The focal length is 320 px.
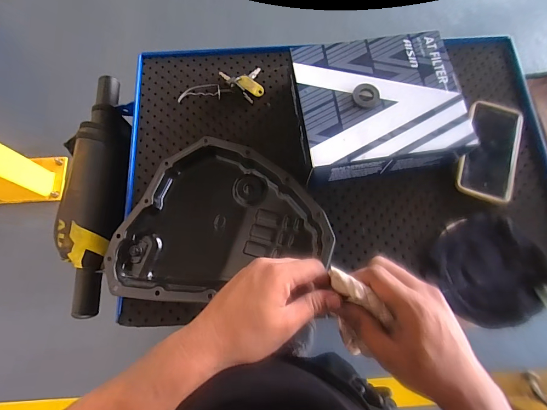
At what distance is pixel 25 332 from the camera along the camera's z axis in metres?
1.582

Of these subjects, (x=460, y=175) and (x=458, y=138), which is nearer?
(x=458, y=138)

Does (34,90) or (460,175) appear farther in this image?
(34,90)

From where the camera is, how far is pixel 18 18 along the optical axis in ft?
6.223

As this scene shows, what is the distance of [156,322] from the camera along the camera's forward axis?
448mm

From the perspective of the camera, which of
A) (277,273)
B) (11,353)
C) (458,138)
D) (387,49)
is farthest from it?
(11,353)

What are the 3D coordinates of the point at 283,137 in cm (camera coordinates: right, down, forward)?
(1.6, -11.2, 52.8)

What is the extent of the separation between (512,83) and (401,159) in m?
0.293

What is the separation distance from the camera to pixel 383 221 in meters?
0.485

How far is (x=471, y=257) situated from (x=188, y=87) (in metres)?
0.526

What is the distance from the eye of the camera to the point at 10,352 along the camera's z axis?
1.542m

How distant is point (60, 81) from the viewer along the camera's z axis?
6.561 ft

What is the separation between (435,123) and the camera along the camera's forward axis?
0.438 metres

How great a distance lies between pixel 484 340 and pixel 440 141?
1.459 metres

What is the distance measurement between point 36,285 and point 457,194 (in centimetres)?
192.8

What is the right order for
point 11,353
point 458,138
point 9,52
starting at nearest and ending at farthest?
point 458,138, point 11,353, point 9,52

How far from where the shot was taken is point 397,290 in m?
0.272

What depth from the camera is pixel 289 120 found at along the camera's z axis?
0.534 m

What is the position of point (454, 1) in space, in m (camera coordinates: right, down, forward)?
(1.024, -1.151, 1.782)

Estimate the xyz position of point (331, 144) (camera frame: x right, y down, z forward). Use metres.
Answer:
(0.079, -0.083, 0.433)

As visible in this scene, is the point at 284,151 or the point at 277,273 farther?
the point at 284,151

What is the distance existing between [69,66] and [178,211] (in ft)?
6.981

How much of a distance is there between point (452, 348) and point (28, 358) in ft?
6.549
